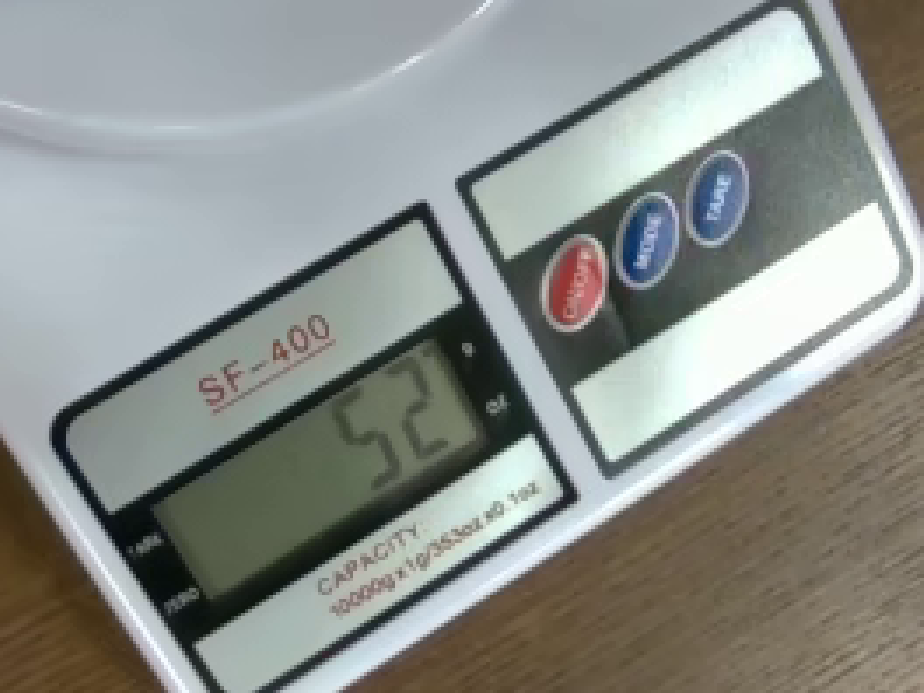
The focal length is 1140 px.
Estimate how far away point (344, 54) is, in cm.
16.3
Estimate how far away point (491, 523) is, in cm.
18.7
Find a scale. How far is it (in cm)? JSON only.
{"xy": [390, 211], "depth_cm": 17.6}
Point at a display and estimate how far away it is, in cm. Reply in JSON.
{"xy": [390, 435], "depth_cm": 18.1}
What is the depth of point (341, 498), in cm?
18.1
